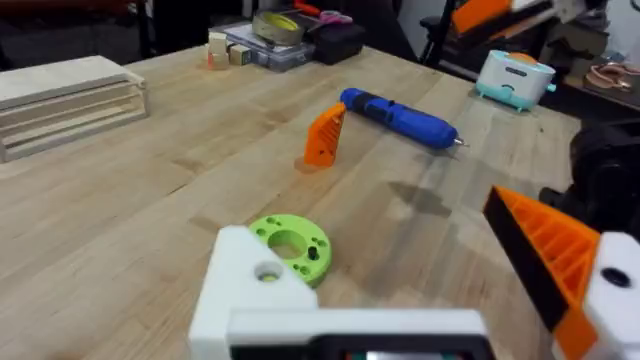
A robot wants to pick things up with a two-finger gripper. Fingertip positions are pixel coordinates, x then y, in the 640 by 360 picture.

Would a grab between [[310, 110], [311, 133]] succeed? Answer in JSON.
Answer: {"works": false, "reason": "slips"}

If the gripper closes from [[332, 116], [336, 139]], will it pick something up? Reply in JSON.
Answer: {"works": true}

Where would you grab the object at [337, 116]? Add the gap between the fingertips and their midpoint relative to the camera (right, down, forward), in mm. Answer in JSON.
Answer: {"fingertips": [[302, 122], [352, 132]], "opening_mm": 66, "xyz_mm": [13, -72, 467]}

